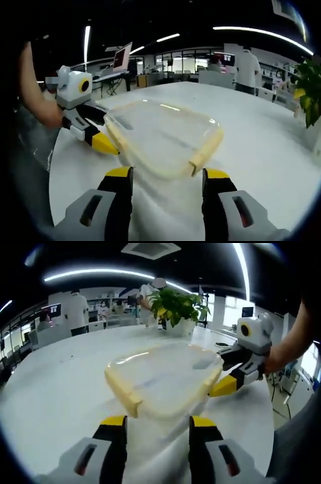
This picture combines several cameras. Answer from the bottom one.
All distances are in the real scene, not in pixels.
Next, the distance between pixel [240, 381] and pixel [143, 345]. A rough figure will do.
A string stretched from pixel [240, 381] to pixel [143, 345] would measure 37 cm.
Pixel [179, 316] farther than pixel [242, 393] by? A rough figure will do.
Relative to pixel [242, 393], pixel [179, 316] is further back by 36 cm.
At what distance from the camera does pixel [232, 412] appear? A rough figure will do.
The range from the camera to pixel [232, 412] is 14 cm.
